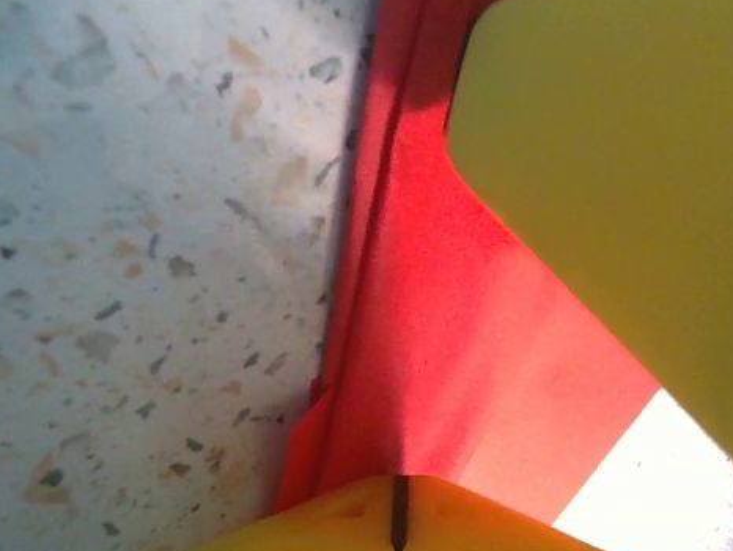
the depth at the layered red paper at column 469, row 332? Reply in plain English. -> About 0.083 m from the camera.
i need the depth for the point at column 504, row 397
Reply in plain English. -> 0.096 m.
The point at column 640, row 521 and the point at column 406, row 247: which of them is farther from the lens? Reply in plain English. -> The point at column 640, row 521 is the more distant one.
Depth reading at the point at column 474, row 295? Reply in plain English. -> Looks like 0.081 m.
What distance separates the layered red paper at column 469, row 332 from the point at column 640, row 521? Reply in plain English. -> Looks like 0.136 m.
If I drew a straight line from the point at column 504, row 397 to the point at column 265, row 369, how long would it be? Reply in plain English. -> I get 0.044 m.
Has the point at column 183, row 537 got more than 0.1 m of space between it and the camera? -> no
